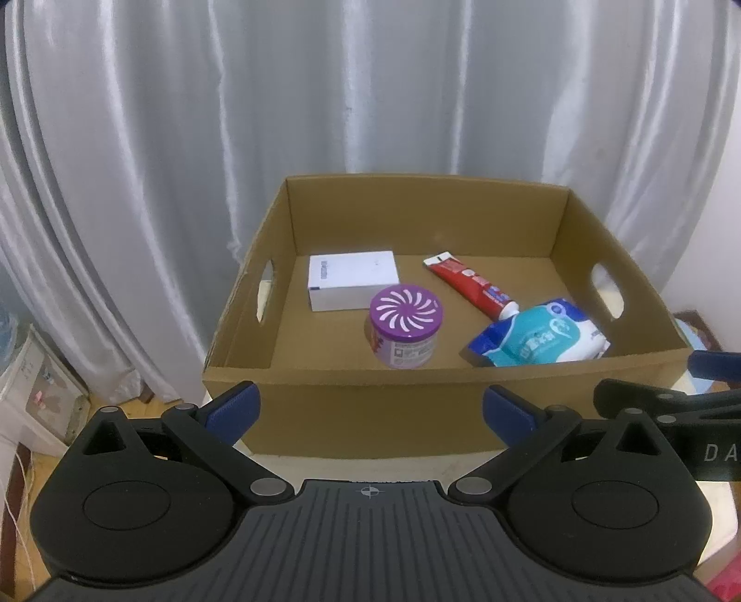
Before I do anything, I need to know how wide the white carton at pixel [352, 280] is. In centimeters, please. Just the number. 8.9
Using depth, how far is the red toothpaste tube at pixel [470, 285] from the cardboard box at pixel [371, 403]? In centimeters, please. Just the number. 20.1
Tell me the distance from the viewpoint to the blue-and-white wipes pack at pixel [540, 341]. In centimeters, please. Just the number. 25.3
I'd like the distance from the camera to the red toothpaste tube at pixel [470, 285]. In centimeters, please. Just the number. 34.8
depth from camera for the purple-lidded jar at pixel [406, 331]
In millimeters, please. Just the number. 260
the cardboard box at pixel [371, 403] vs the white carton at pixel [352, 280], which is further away white carton
